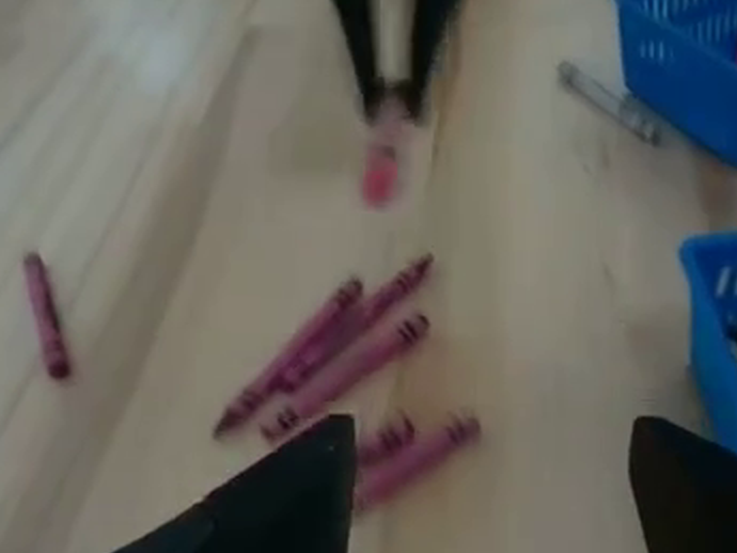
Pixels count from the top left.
Panning a tight window horizontally from the grey crayon @ 614,103 toward the dark red crayon @ 35,270: is that a pan to the right or left? Answer: Left
A speaker who always confuses left and right asks for 'the left one' of the grey crayon @ 614,103 and the dark red crayon @ 35,270 in this picture. Which do they actually want, the grey crayon @ 614,103 or the dark red crayon @ 35,270? Answer: The grey crayon
